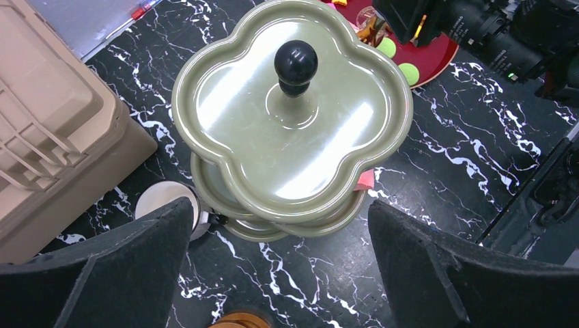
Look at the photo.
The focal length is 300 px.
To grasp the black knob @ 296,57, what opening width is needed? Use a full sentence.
The black knob @ 296,57 is approximately 28 mm in width.
